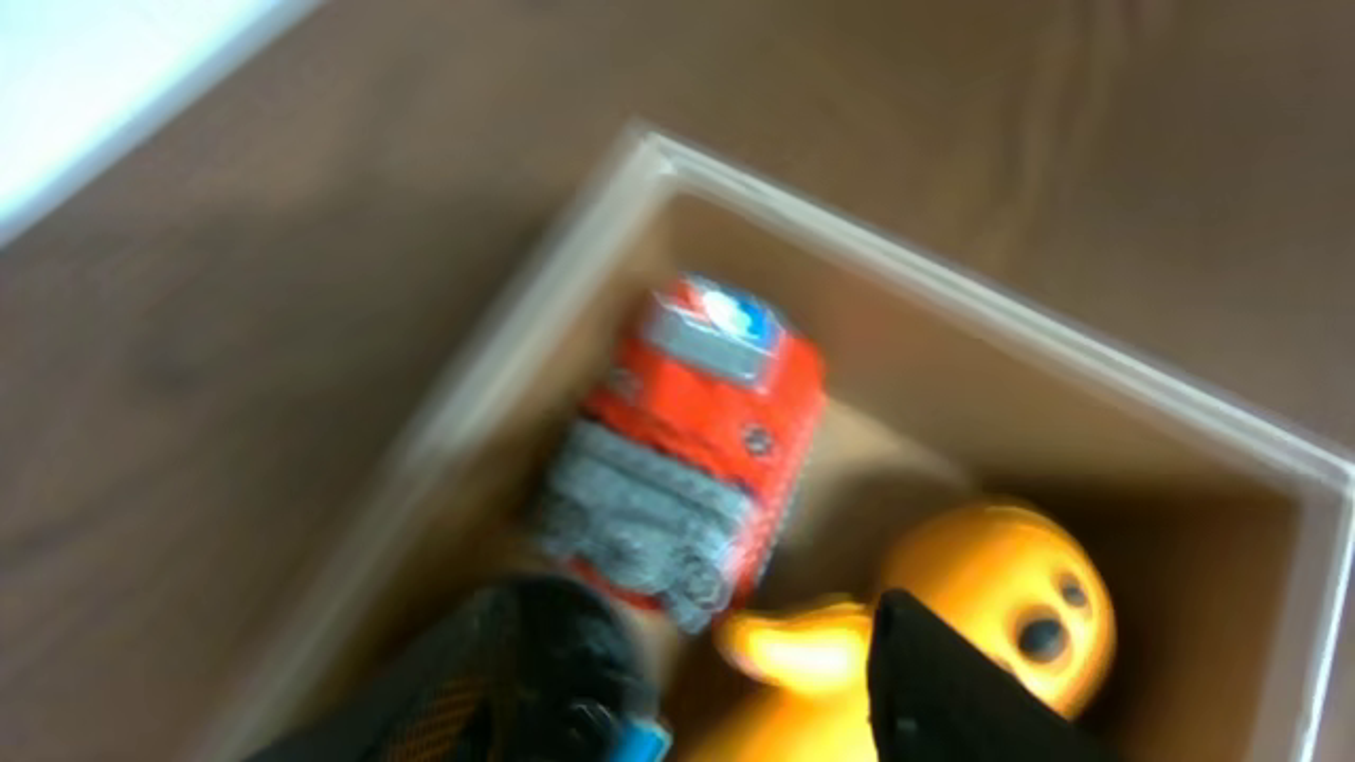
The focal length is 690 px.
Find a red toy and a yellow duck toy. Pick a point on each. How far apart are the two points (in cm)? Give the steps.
Red toy: pixel (674, 475), depth ≈ 19.5 cm
Yellow duck toy: pixel (989, 564), depth ≈ 19.2 cm
Offset in the image plane ≈ 9.2 cm
Depth offset = 19.5 - 19.2 = 0.3 cm
Distance = √(offset in the image plane² + depth offset²) = √(9.2² + 0.3²) = 9.2 cm
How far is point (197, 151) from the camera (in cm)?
30.8
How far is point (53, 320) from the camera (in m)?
0.28
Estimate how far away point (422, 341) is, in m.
0.28
